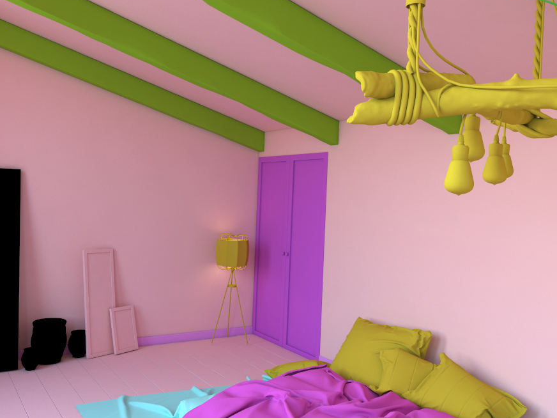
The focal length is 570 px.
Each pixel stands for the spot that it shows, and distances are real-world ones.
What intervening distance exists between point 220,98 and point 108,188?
1797 mm

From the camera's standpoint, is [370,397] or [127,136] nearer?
[370,397]

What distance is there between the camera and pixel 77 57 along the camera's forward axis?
675 cm

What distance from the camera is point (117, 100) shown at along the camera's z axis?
715 centimetres

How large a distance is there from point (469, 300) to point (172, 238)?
4.07 metres

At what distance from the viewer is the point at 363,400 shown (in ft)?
15.2

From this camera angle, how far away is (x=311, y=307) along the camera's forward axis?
709 centimetres

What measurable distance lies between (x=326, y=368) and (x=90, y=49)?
4.39 meters

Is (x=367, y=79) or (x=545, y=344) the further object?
(x=545, y=344)

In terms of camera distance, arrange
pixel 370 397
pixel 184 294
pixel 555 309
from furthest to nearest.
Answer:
pixel 184 294, pixel 370 397, pixel 555 309

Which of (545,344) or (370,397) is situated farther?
(370,397)

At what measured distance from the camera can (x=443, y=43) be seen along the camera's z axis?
411cm

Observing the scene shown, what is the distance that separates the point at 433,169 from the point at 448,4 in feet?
6.78

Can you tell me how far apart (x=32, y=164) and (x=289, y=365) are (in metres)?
3.75

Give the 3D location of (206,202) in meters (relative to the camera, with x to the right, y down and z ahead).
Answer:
(-0.99, -0.08, 7.85)

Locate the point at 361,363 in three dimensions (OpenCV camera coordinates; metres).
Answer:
(0.77, 1.45, 5.30)

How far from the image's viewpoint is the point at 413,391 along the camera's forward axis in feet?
15.5

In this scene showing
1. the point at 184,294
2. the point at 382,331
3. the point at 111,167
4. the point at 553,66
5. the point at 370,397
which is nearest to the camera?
the point at 553,66

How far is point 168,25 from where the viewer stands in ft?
17.1

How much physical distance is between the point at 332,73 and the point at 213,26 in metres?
1.17

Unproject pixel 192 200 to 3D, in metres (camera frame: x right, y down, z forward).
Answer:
(-1.17, -0.12, 7.74)

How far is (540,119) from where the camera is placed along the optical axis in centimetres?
288

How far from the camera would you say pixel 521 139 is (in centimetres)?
460
